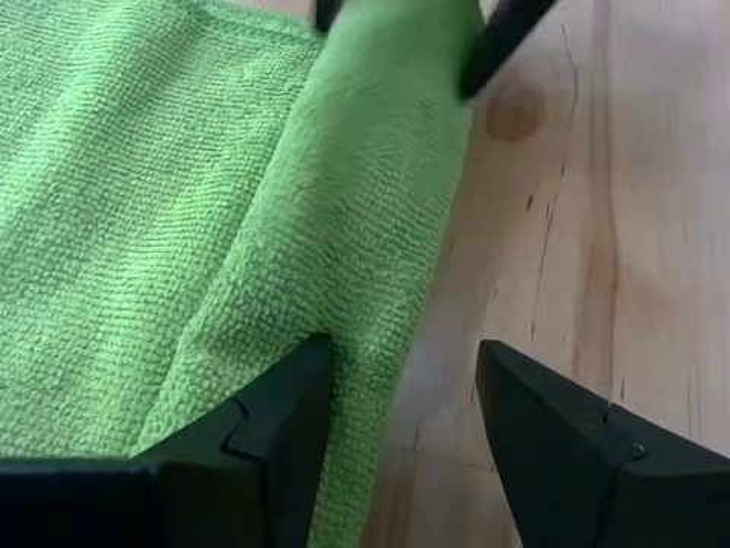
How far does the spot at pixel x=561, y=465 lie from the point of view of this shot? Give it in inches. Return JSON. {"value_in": 2.8}
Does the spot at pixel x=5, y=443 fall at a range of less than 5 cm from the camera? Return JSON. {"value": false}
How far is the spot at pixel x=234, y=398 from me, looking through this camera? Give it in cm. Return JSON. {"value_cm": 7.5}
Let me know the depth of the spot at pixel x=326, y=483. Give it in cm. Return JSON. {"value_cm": 9.6}
